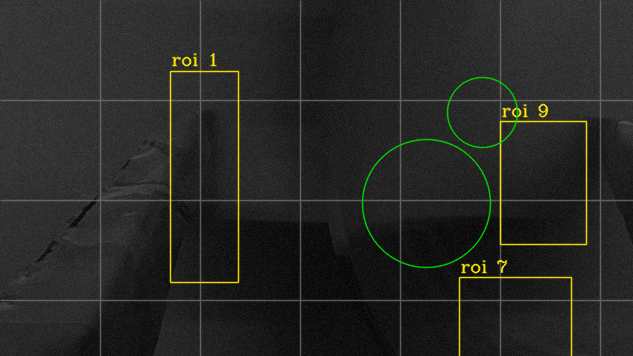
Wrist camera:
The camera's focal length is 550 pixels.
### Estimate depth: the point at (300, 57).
approx. 13.2 cm

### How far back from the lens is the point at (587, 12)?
approx. 12.7 cm

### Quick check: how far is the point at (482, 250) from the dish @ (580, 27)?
approx. 6.2 cm

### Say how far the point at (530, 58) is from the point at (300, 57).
approx. 5.6 cm

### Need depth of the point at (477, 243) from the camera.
approx. 14.3 cm

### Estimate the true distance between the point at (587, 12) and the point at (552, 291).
approx. 7.5 cm

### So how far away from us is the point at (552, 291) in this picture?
approx. 14.6 cm

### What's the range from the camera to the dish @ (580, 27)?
approx. 12.8 cm

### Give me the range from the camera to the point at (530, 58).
approx. 12.9 cm

